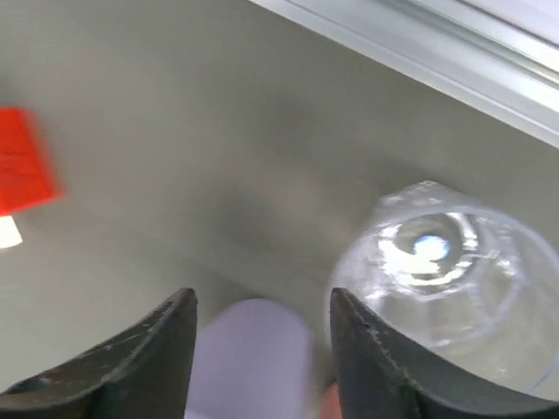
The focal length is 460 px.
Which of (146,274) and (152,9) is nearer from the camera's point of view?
(152,9)

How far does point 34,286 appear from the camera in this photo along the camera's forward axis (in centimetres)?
32.2

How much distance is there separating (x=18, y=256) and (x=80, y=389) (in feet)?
0.963

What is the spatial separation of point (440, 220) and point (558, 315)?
0.082 meters

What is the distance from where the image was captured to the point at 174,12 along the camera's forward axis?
0.840 ft

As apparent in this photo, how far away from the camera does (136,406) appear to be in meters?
0.079

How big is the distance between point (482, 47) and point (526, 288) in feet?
0.417

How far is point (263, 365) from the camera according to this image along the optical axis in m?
0.208

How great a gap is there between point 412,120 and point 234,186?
10.5 centimetres

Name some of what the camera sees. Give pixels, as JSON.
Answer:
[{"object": "clear glass", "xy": [451, 284]}]

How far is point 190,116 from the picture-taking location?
0.267 meters

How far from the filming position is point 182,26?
0.843 ft

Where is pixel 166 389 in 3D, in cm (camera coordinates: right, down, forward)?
(-2.5, 4.0, 10.1)

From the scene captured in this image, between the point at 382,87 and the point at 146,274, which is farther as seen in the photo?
the point at 146,274

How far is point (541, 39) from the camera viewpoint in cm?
21.8

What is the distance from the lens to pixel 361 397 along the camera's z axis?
100 millimetres

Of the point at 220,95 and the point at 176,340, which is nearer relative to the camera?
the point at 176,340

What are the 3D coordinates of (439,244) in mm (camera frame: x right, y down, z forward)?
(87, 19, 251)
